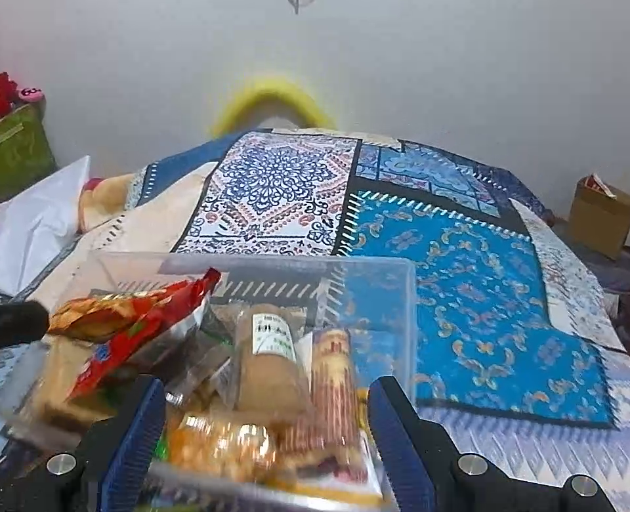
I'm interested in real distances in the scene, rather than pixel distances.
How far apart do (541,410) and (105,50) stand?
61.40 inches

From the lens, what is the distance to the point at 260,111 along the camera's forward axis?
4.157 ft

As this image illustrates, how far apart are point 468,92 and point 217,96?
814 mm

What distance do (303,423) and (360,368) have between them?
0.10 meters

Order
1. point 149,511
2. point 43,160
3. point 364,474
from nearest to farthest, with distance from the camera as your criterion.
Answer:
point 149,511 < point 364,474 < point 43,160

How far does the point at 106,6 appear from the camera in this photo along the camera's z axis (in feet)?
3.55

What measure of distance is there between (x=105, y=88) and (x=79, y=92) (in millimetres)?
128

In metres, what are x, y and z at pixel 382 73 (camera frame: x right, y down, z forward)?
(0.217, -0.558, 1.149)

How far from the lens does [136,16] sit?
1.11 meters

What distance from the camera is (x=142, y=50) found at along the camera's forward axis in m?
1.18

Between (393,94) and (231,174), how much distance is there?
2.904 ft

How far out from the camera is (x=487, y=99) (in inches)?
44.45

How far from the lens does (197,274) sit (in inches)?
14.81

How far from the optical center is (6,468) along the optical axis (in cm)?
22.0

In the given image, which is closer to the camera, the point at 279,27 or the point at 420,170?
the point at 420,170

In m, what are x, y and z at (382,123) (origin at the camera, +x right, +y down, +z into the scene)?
(0.222, -0.426, 1.248)

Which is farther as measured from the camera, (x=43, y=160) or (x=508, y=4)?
(x=43, y=160)

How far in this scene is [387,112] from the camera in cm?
122.3

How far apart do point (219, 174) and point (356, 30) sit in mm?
867

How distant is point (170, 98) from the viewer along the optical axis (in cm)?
128.7

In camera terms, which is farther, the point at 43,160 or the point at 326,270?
the point at 43,160

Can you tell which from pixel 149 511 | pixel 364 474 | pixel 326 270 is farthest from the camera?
pixel 326 270

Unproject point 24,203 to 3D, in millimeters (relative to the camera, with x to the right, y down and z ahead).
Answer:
(-675, -138, 774)
